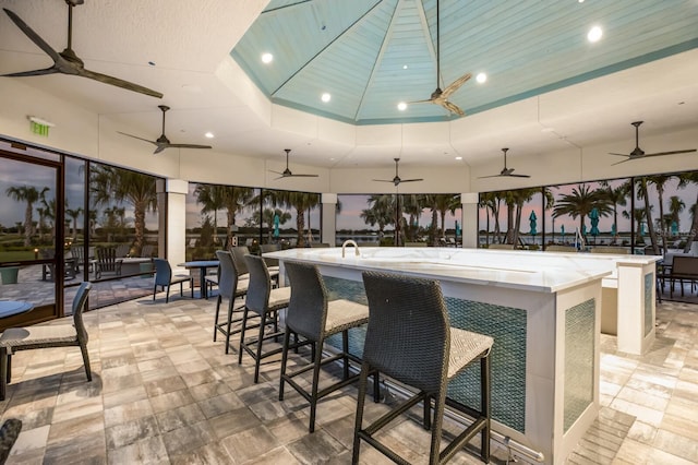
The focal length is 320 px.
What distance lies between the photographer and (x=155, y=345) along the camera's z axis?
144 inches

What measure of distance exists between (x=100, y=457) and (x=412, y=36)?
5.76 m

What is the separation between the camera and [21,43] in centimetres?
321

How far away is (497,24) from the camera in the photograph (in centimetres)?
439

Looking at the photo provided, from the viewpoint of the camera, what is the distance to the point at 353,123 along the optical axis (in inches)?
267

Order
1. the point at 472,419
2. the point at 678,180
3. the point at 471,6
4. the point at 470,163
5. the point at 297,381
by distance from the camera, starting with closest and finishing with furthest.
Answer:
the point at 472,419 < the point at 297,381 < the point at 471,6 < the point at 678,180 < the point at 470,163

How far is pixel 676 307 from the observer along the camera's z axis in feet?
18.0

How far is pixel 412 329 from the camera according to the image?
1477mm

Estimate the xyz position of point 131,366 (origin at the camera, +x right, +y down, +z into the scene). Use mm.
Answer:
(-2096, 1287, 3109)

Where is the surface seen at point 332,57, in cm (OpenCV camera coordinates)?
(-27, -278, 513)

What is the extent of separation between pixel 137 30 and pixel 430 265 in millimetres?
3390

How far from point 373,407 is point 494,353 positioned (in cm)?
99

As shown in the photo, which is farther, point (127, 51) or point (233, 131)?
point (233, 131)

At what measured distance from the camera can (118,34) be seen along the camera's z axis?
10.1ft

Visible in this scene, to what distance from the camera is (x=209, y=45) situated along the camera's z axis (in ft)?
10.7

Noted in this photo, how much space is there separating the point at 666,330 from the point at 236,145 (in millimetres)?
7781

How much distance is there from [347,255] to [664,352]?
3.57 metres

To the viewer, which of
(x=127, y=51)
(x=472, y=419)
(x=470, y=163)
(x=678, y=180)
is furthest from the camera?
(x=470, y=163)

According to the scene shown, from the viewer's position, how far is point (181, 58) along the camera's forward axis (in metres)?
3.47

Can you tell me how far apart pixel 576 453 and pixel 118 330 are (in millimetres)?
4937

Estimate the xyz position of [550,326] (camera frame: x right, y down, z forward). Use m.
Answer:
(1.02, 0.48, 1.64)

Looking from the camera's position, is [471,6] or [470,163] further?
[470,163]

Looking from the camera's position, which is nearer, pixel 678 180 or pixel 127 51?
pixel 127 51
